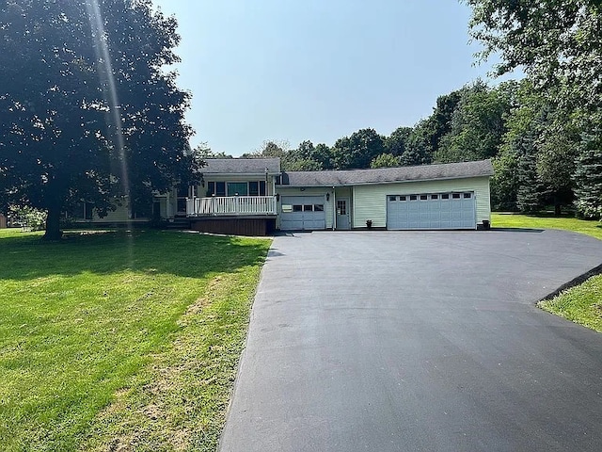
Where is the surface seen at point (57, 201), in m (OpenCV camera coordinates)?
(-9.99, -0.99, 16.69)

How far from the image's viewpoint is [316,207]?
23.5 metres

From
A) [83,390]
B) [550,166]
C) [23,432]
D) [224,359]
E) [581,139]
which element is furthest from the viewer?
[550,166]

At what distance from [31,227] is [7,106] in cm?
1097

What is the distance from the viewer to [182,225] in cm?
2138

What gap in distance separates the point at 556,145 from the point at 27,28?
2954 cm

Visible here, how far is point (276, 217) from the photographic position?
21.1 metres

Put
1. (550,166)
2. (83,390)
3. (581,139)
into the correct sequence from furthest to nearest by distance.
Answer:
1. (550,166)
2. (581,139)
3. (83,390)

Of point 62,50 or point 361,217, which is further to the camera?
point 361,217

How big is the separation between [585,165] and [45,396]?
93.0 ft

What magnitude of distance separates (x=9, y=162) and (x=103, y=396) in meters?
15.2

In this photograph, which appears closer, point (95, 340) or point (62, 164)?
point (95, 340)

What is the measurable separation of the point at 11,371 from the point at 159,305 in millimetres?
2541

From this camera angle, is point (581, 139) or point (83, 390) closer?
point (83, 390)

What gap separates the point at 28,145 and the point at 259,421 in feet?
53.1

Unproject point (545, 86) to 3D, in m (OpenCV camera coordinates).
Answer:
(5.35, -3.06, 8.90)

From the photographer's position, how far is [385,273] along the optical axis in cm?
916

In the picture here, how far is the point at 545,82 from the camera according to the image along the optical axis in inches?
346

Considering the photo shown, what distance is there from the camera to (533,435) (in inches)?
113

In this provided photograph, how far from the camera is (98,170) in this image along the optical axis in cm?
1602

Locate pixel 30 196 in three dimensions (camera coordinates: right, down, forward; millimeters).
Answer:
(-10830, -1187, 16266)

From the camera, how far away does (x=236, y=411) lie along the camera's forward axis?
10.6 ft

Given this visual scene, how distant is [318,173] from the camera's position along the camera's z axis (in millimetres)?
25016
